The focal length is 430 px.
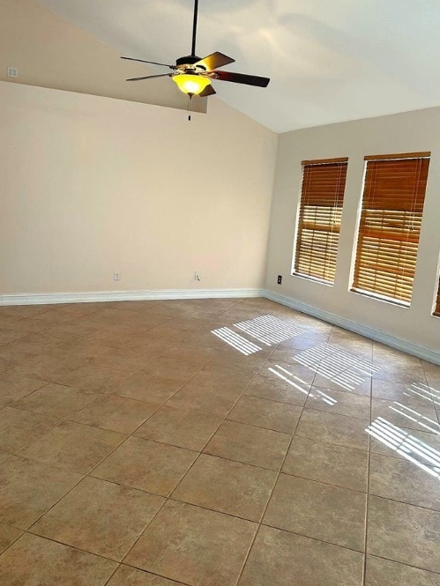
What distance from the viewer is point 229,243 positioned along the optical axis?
650cm

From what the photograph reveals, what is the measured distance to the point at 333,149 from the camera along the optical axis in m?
5.42

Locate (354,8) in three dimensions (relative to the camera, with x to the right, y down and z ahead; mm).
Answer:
(1018, -2165, 3179)

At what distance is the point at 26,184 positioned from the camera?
5.16 meters

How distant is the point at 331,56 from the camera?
396 centimetres

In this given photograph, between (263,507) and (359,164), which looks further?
(359,164)

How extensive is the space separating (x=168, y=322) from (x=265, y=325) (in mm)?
1205

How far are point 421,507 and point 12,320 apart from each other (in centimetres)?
430

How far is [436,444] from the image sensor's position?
2.88m

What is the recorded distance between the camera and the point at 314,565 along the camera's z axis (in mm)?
1862

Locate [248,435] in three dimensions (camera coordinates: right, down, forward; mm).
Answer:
(183, 927, 2816)

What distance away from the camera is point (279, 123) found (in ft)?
19.8

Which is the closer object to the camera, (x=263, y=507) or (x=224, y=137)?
(x=263, y=507)

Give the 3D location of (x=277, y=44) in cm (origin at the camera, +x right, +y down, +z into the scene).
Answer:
(56, -241, 406)

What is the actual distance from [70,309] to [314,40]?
4.03 meters

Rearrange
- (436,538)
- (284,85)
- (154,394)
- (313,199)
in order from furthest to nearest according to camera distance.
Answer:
(313,199) > (284,85) > (154,394) > (436,538)

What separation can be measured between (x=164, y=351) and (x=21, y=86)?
3.58 m

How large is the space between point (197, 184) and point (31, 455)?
4.49 metres

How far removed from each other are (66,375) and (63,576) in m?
1.95

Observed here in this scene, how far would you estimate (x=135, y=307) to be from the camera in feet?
18.7

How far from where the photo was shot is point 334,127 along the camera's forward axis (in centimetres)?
538

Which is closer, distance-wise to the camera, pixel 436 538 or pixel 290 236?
pixel 436 538

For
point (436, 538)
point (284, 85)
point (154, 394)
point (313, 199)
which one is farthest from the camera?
point (313, 199)
